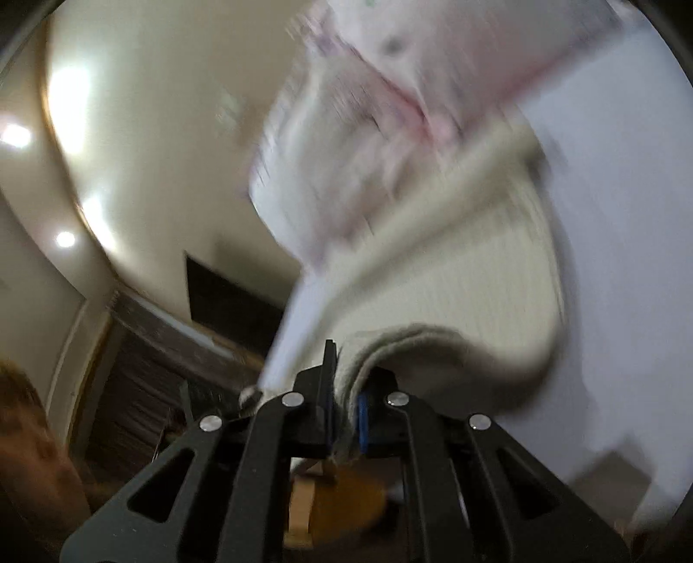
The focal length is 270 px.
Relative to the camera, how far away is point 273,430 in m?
0.068

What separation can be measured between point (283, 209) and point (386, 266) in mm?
337

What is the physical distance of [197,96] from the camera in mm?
558

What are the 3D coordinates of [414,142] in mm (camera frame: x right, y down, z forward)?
(110, -221, 365)

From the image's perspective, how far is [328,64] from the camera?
0.315m

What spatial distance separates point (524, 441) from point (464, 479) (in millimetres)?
76

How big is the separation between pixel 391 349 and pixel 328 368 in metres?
0.027

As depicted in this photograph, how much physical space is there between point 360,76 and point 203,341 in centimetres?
378.2

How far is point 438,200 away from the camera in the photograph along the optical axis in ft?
0.872

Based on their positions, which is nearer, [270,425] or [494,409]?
[270,425]

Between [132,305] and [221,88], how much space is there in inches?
142.20

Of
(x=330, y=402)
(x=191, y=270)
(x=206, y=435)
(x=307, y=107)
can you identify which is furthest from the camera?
(x=191, y=270)

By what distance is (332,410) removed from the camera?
0.087 m

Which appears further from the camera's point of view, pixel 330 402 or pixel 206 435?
pixel 330 402

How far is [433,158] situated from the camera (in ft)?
1.134

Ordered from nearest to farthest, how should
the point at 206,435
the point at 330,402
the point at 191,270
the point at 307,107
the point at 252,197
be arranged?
1. the point at 206,435
2. the point at 330,402
3. the point at 307,107
4. the point at 252,197
5. the point at 191,270

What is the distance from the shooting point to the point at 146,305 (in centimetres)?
294.5

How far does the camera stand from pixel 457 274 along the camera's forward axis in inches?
8.27

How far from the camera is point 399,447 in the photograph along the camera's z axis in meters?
0.070

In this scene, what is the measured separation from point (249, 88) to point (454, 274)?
27.27 inches

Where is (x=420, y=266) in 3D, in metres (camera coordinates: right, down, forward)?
(0.079, -0.018, 0.266)

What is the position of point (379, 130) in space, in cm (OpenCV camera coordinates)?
(5.8, -24.9, 37.9)

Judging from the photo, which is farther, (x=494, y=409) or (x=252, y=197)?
(x=252, y=197)
